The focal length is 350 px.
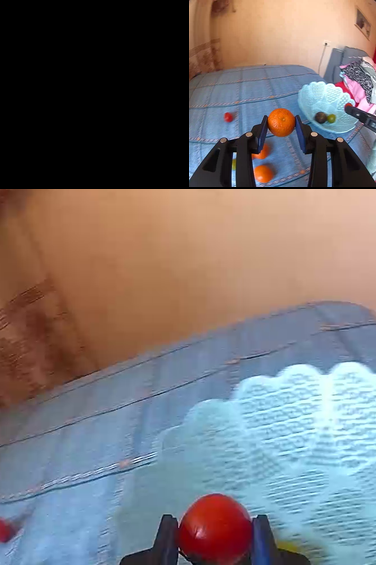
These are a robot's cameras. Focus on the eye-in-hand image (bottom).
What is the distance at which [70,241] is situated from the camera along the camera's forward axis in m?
1.12

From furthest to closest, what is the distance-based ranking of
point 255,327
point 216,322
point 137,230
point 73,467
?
point 216,322
point 137,230
point 255,327
point 73,467

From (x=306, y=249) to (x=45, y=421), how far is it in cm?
95.9

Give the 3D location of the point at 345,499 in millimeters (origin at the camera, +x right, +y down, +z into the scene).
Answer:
(104, 78, 200)

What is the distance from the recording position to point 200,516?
0.12 m

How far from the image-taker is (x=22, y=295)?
112.2 cm

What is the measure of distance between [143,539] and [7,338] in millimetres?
845

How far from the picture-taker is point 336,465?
22.9cm

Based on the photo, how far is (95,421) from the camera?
1.493ft

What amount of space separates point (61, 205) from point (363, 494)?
1232 millimetres

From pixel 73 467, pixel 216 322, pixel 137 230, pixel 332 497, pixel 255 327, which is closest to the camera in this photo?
pixel 332 497

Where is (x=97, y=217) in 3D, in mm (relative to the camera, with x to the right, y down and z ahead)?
(-311, -556, 1074)

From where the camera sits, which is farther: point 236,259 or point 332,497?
point 236,259

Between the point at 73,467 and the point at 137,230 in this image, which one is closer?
the point at 73,467

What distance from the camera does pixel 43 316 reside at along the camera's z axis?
117.5 centimetres

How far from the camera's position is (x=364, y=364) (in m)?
0.32

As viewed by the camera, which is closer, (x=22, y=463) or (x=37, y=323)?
(x=22, y=463)

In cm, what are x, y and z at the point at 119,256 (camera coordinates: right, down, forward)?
(-23.7, -42.4, 114.0)

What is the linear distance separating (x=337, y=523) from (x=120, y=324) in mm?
1166

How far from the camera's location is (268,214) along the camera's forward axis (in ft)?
3.35

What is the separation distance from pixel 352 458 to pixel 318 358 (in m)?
0.16

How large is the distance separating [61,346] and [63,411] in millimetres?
771

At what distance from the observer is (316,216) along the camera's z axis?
3.289 ft
